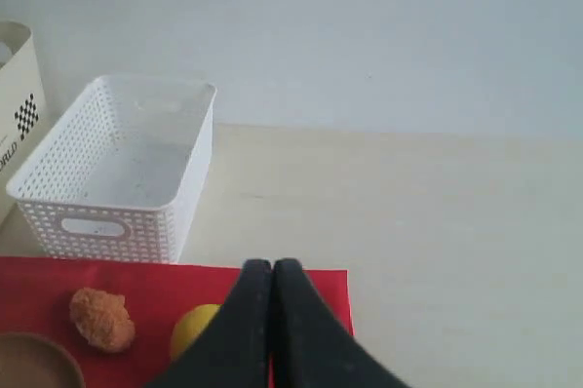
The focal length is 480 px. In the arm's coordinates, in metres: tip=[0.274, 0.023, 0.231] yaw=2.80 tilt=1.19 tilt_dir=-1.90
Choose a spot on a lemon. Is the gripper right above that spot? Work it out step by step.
Lemon: pixel (191, 325)
Spot straight below the gripper: below the image
Error right in the image ≈ -0.057 m
Error up in the image ≈ 0.111 m
Image right, in the arm's axes = (cos(yaw), sin(yaw)) = (cos(2.80), sin(2.80)) = (-0.942, 0.335)
Image up, in the arm's axes = (-sin(yaw), cos(yaw)) = (-0.335, -0.942)
Move = error right × image right + error up × image up = -0.057 × (-0.942, 0.335) + 0.111 × (-0.335, -0.942) = (0.017, -0.124) m
New position = tip + move = (0.274, 0.023) + (0.017, -0.124) = (0.291, -0.101) m
Length of the move = √(0.017² + (-0.124)²) = 0.125 m
Lined up (within 0.02 m)? 0.125 ≥ 0.02, so no
